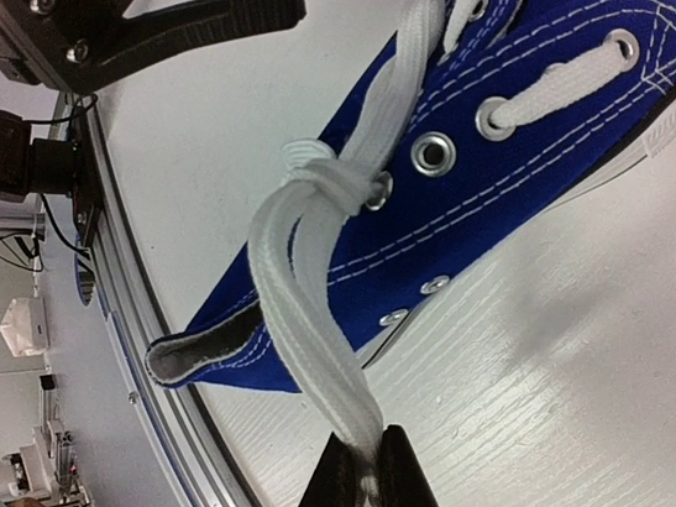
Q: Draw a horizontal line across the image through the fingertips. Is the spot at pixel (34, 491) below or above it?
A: below
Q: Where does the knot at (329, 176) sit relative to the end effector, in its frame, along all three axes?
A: left 11 mm, up 57 mm and forward 26 mm
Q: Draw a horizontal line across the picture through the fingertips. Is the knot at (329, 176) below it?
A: no
